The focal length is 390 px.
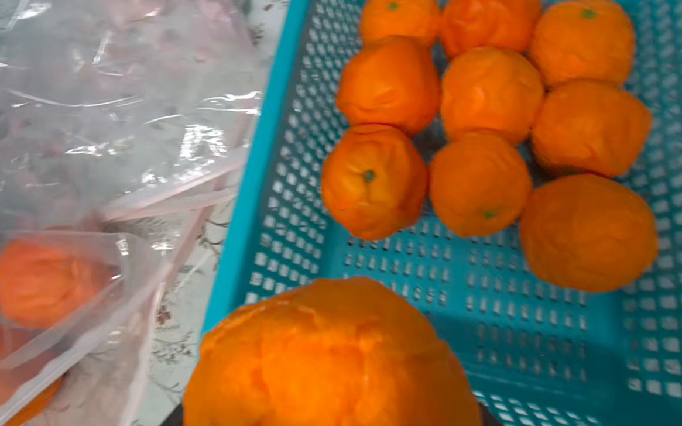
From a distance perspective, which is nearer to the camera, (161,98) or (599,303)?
(599,303)

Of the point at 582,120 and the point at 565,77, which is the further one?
the point at 565,77

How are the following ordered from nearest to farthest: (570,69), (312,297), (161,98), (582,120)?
1. (312,297)
2. (582,120)
3. (570,69)
4. (161,98)

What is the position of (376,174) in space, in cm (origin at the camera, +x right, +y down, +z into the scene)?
(2.2, -2.3, 25.2)

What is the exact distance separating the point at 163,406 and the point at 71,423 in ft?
0.24

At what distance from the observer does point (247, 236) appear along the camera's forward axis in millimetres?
213

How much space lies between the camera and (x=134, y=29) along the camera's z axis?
1.373 feet

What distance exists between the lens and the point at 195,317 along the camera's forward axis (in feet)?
1.02

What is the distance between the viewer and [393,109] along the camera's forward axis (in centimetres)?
27.2

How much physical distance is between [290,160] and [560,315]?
20.5 centimetres

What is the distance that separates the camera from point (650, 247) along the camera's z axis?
0.738 ft

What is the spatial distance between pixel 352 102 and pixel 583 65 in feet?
0.52

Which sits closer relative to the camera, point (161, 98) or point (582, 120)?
point (582, 120)

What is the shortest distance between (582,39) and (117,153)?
1.300ft

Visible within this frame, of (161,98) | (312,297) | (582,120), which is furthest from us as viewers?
(161,98)

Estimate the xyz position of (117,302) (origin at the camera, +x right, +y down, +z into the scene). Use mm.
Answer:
(-181, 67, 319)

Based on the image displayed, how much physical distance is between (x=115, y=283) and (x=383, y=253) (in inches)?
8.57

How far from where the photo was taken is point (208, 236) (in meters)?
0.33

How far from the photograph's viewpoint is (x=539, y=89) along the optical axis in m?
0.27

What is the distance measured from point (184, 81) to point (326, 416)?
0.39 metres

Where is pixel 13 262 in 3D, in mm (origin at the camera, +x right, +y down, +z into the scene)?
(-233, 32, 277)

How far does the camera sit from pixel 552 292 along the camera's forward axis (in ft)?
0.90

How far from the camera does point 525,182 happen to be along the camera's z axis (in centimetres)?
24.9
